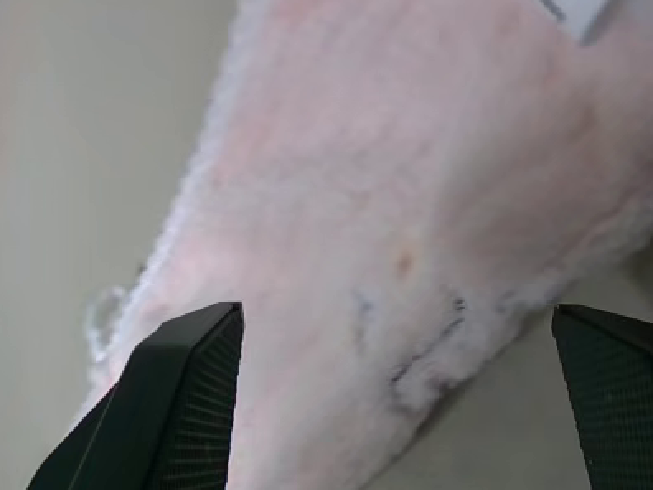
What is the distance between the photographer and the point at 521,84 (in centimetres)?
11.0

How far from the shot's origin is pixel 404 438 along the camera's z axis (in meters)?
0.143

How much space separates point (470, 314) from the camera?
0.402 ft

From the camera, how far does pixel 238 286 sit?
0.195 metres

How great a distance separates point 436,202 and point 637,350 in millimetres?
59

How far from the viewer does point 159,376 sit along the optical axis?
0.234 ft

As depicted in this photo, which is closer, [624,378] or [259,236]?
[624,378]

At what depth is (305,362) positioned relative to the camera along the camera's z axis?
0.164 m

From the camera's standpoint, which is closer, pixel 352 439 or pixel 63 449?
pixel 63 449

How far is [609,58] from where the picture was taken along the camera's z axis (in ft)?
0.318

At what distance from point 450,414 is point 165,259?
0.134 metres

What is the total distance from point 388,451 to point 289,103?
9.3 centimetres

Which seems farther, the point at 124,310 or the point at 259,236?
the point at 124,310

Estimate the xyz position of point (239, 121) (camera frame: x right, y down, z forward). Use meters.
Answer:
(-0.026, -0.037, 0.194)

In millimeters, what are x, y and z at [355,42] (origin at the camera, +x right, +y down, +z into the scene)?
(7, -47, 152)

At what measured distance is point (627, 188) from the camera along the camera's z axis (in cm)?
9.8

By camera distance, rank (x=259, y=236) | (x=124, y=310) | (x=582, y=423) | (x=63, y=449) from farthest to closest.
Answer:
(x=124, y=310)
(x=259, y=236)
(x=582, y=423)
(x=63, y=449)

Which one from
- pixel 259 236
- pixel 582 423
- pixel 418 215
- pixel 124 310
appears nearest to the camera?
pixel 582 423

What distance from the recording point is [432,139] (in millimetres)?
131

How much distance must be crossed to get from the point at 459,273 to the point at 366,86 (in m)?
0.052

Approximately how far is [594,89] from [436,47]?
0.132ft

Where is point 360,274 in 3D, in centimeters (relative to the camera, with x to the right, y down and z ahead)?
(0.8, 0.7, 14.9)

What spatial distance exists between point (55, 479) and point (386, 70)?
4.34 inches
